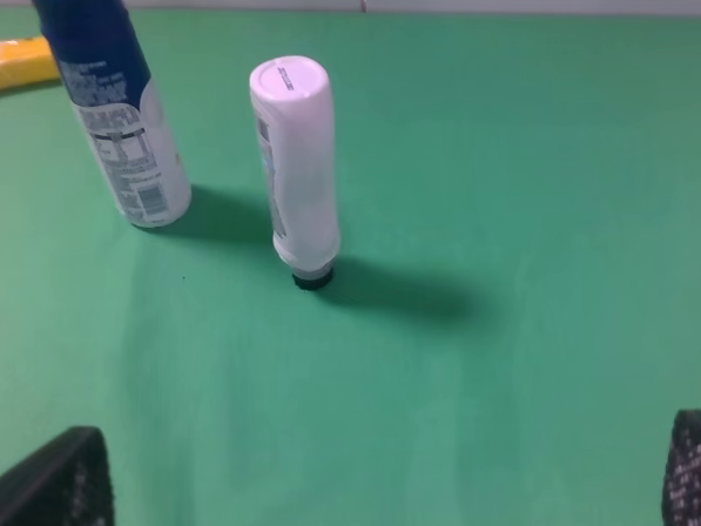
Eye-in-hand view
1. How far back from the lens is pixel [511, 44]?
Seen from the camera, pixel [511, 44] lies at a depth of 583 mm.
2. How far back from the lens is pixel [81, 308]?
Seen from the camera, pixel [81, 308] lies at a depth of 426 mm.
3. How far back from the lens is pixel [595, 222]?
Seen from the camera, pixel [595, 222] lies at a depth of 449 mm.
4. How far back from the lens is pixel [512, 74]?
Seen from the camera, pixel [512, 74] lies at a depth of 557 mm.
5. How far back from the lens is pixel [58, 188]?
Seen from the camera, pixel [58, 188] lies at a depth of 499 mm.
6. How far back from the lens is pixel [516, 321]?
Seen from the camera, pixel [516, 321] lies at a depth of 401 mm.
